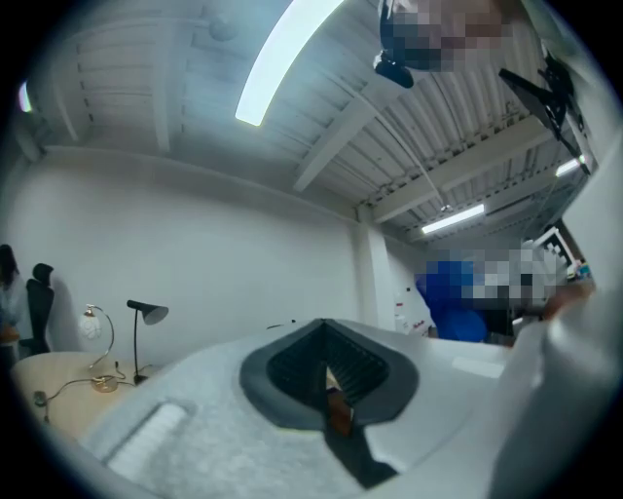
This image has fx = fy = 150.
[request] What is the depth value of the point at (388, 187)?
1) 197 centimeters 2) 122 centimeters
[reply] 1
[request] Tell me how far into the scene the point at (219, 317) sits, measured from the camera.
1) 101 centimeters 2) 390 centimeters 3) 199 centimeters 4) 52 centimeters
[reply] 1
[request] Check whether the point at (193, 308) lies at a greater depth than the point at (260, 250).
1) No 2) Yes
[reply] 1
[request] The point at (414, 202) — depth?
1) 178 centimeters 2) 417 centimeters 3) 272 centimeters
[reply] 1
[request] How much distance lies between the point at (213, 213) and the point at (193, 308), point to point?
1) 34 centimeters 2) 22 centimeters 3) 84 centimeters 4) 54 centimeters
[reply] 3
